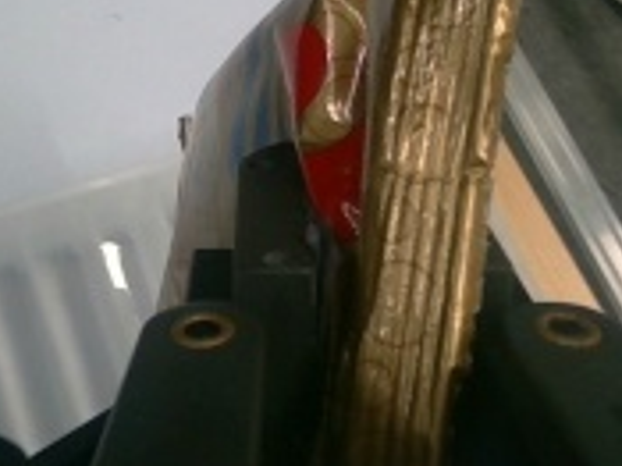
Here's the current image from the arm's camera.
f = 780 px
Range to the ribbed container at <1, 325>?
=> 32.3 cm
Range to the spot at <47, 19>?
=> 37.2 cm
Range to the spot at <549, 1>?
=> 138.3 cm
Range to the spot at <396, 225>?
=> 7.5 cm
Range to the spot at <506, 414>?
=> 7.0 cm
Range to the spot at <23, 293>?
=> 33.0 cm
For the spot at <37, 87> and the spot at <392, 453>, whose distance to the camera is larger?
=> The spot at <37, 87>
